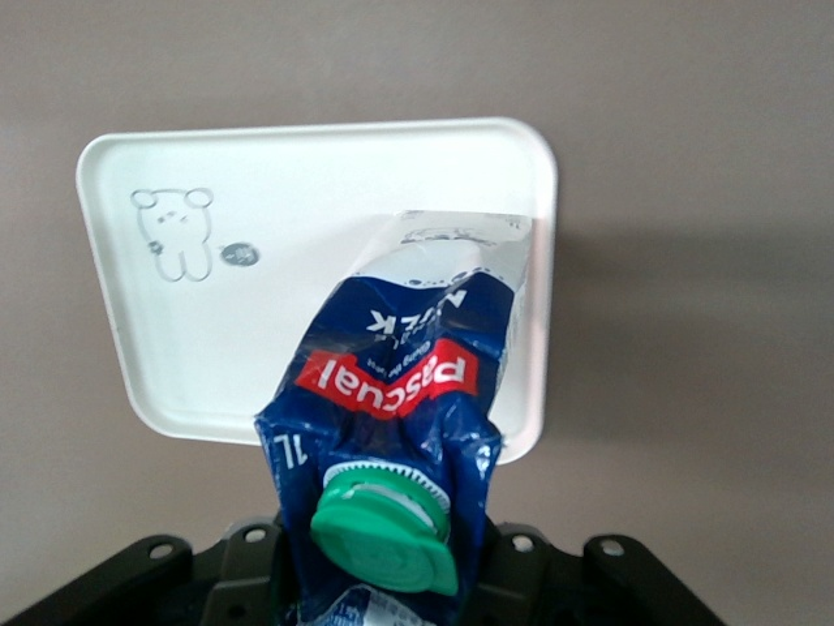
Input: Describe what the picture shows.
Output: A black gripper holds a crumpled blue and white milk carton over a white tray with a cartoon animal drawn on it, on a plain greyish-brown surface.
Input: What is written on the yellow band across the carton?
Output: The band is red; it says Pascual.
Input: What's the camera depth reading for the green cap located at (x=385, y=530)? Use m.
Output: 0.105 m
Input: Give your best guess for how wide the green cap located at (x=385, y=530) is. Use m.
Output: 0.031 m
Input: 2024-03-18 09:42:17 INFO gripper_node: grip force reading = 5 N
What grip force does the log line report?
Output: The log line reports a grip force of 5 N.
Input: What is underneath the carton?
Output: A white tray.
